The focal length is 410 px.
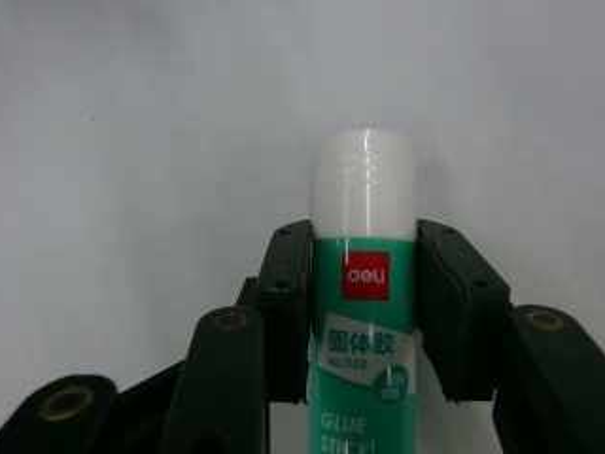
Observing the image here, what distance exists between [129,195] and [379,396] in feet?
0.304

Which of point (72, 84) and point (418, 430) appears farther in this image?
point (72, 84)

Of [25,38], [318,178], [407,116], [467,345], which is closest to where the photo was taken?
[467,345]

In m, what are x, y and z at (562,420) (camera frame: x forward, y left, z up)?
(0.047, -0.031, -0.023)

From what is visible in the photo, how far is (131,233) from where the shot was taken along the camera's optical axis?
12.5cm

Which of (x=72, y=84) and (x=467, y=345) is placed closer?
(x=467, y=345)

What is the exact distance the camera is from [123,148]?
0.129 m

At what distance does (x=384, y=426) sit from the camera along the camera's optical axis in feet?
0.246

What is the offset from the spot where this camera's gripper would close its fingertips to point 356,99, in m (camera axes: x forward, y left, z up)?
(0.010, 0.000, 0.045)

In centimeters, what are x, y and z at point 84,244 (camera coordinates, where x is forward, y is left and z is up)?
(12.6, 6.5, -0.5)

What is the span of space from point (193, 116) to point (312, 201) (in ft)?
0.192

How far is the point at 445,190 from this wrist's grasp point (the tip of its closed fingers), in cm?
3.0

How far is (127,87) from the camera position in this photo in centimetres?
13.2

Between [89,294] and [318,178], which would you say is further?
[89,294]

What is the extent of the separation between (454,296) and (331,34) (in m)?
0.092

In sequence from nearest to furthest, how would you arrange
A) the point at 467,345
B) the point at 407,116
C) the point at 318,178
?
the point at 467,345 < the point at 318,178 < the point at 407,116

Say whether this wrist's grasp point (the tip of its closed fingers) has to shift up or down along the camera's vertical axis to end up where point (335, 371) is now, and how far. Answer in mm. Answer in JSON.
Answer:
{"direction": "down", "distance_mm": 21}

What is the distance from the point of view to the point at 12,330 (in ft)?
0.409

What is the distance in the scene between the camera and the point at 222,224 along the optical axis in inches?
4.78

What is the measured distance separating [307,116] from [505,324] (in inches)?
3.22

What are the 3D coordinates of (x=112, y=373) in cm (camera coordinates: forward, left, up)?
(11.9, 5.3, -4.1)

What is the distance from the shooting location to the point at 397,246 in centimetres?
8.2

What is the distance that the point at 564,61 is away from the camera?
115 millimetres

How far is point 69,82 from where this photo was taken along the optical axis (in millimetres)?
135

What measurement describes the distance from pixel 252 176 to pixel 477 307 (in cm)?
7.6

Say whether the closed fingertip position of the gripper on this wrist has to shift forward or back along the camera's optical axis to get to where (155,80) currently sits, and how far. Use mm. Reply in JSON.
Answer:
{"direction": "forward", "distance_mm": 20}

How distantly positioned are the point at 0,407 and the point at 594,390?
14.5 centimetres
